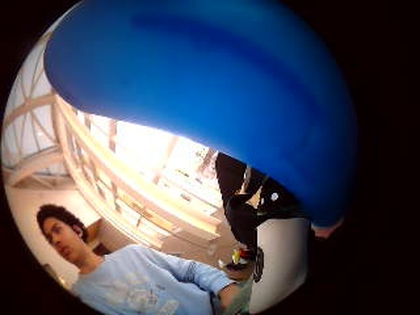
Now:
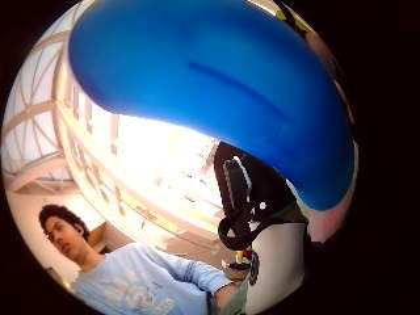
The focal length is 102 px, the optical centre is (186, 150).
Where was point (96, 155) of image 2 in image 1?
[94, 151]
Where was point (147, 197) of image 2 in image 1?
[145, 195]
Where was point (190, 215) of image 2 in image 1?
[187, 214]
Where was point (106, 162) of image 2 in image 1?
[104, 158]
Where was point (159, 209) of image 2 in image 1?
[156, 207]
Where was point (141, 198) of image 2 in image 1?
[137, 196]
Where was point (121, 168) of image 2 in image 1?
[119, 165]
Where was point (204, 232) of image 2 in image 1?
[200, 232]
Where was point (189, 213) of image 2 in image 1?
[186, 212]
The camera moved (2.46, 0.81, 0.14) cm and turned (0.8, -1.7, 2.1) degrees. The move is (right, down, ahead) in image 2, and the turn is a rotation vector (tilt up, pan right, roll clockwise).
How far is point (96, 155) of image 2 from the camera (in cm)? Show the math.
Same point in image 1: (94, 151)
Lens distortion: too large to triangulate
Depth ≈ 115.9 cm
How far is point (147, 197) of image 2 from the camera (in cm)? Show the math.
Same point in image 1: (145, 195)
Lens distortion: too large to triangulate
Depth ≈ 109.8 cm
